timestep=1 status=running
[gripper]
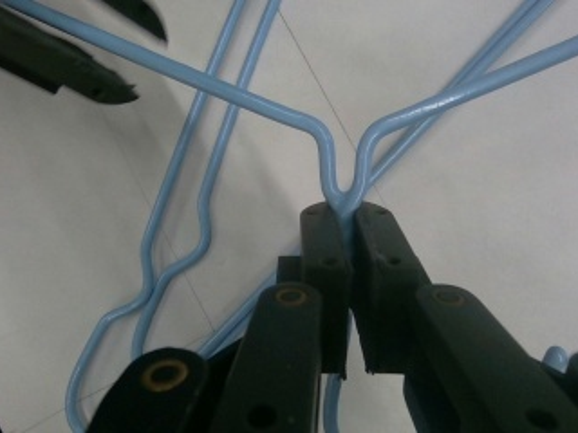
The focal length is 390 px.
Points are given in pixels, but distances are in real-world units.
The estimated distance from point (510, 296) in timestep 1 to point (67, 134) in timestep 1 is 21 cm.
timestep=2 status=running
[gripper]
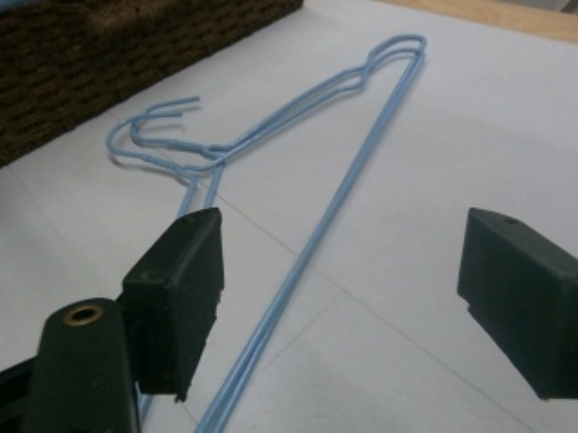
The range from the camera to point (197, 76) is 38 cm.
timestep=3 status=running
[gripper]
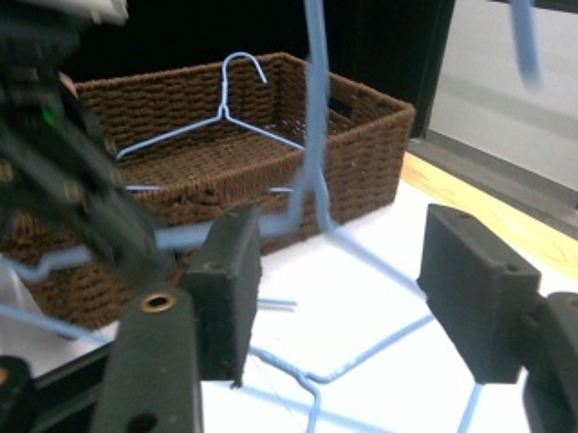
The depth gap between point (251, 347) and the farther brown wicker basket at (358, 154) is 8 cm.
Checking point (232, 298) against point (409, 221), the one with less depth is point (232, 298).
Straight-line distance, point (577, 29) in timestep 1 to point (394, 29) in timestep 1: 8 cm.
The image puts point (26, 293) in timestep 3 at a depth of 37 cm.
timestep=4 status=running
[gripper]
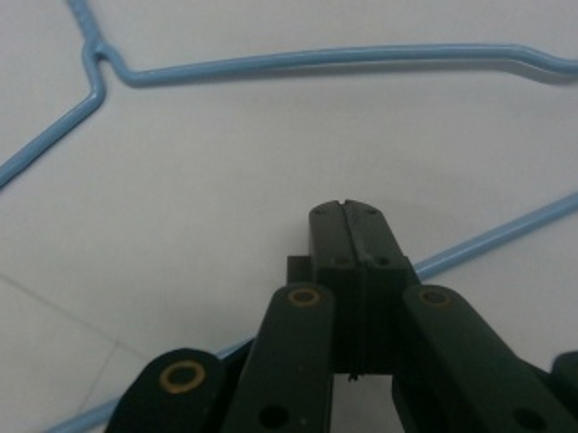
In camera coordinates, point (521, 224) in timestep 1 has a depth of 16 cm.
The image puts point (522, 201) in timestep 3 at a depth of 158 cm.
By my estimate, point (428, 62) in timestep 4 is 12 cm from the camera.
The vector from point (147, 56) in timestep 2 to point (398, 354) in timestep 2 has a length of 34 cm.
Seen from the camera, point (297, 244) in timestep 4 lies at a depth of 11 cm.
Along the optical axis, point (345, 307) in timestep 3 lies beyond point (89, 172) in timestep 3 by 16 cm.
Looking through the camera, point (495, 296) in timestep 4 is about 10 cm away.
